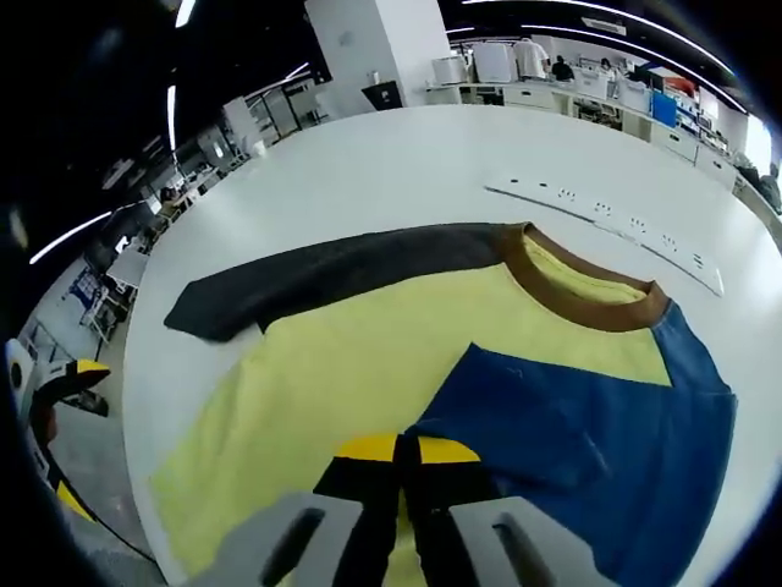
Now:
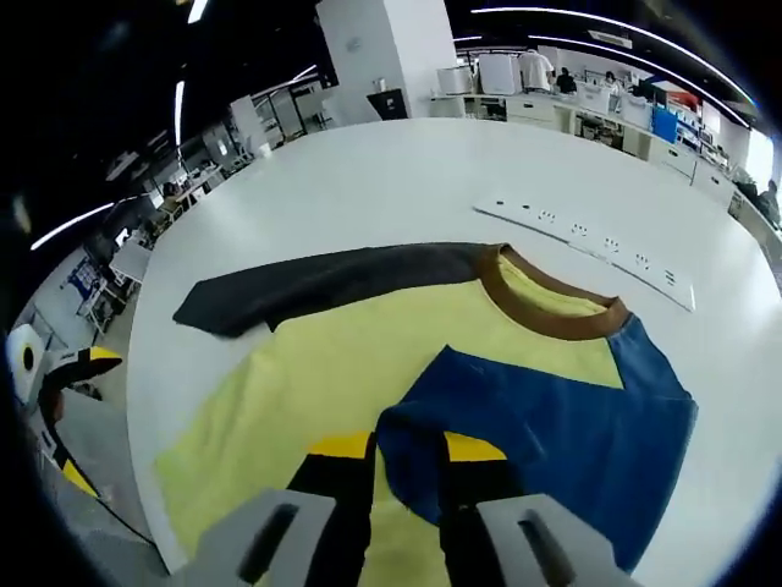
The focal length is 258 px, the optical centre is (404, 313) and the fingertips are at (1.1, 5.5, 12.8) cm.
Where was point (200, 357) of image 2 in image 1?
[192, 363]
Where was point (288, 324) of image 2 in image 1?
[282, 323]
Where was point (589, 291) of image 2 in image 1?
[624, 275]
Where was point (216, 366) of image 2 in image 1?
[207, 372]
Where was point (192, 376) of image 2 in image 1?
[183, 384]
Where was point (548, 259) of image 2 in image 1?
[573, 239]
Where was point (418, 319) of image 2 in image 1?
[435, 311]
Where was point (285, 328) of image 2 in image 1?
[278, 327]
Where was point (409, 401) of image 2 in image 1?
[437, 414]
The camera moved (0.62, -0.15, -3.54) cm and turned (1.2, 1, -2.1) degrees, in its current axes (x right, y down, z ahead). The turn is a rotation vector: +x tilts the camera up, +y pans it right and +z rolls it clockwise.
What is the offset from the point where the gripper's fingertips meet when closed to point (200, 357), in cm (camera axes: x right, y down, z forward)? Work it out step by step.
In image 1: (192, 363)
Lens distortion: too large to triangulate
Estimated depth ≈ 23.0 cm
Right of the camera ≈ -23.8 cm
Down from the camera ≈ 5.2 cm
From the fingertips = (right, down, depth) - fingertips = (-23.8, 5.2, 23.0) - (1.1, 5.5, 12.8) = (-24.9, -0.3, 10.2) cm
Would closing now pinch that exact spot? no
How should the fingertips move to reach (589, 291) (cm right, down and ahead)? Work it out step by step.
In image 1: (624, 275)
Lens distortion: too large to triangulate
Estimated depth ≈ 18.4 cm
Right of the camera ≈ 16.4 cm
Down from the camera ≈ -1.9 cm
From the fingertips = (right, down, depth) - fingertips = (16.4, -1.9, 18.4) - (1.1, 5.5, 12.8) = (15.3, -7.4, 5.6) cm
Would closing now pinch that exact spot? no
